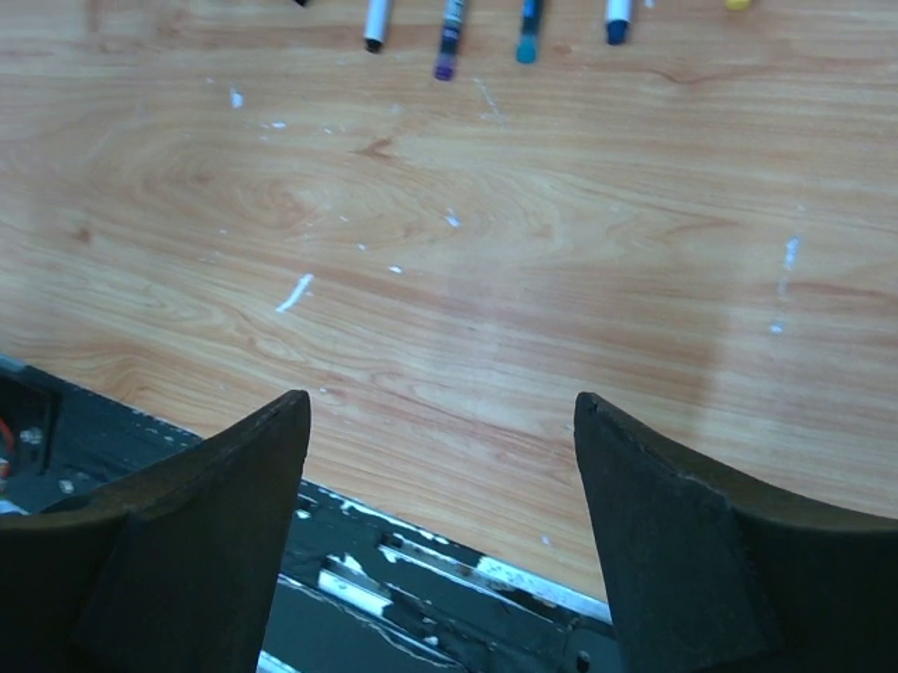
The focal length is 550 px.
Which direction, right or left, gets the white pen at <372, 27> over to the small black cap at <619, 27>? -> right
Advancing 100 mm: do the gripper fingertips stop short of the small black cap at <619, 27>? -> yes
